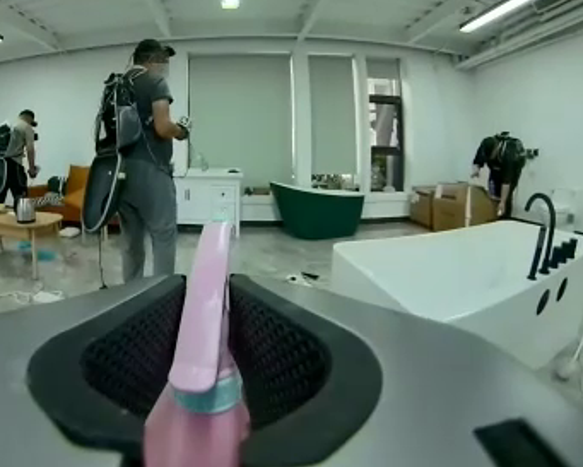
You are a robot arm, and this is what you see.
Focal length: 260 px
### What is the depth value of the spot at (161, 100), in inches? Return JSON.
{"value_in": 41.4}

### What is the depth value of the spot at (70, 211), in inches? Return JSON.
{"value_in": 96.1}

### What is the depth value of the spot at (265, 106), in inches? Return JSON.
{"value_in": 136.3}

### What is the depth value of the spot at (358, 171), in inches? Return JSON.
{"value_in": 162.0}

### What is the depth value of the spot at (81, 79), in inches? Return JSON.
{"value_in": 97.1}

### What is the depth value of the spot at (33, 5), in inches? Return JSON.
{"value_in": 45.6}

